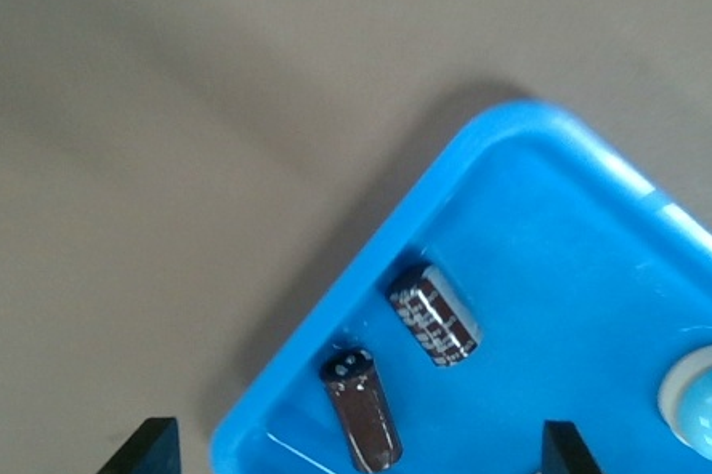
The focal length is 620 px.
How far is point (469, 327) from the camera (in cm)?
31.6
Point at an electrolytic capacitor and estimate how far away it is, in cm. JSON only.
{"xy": [350, 377], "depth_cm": 31.9}
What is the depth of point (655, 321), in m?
0.333
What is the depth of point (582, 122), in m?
0.306
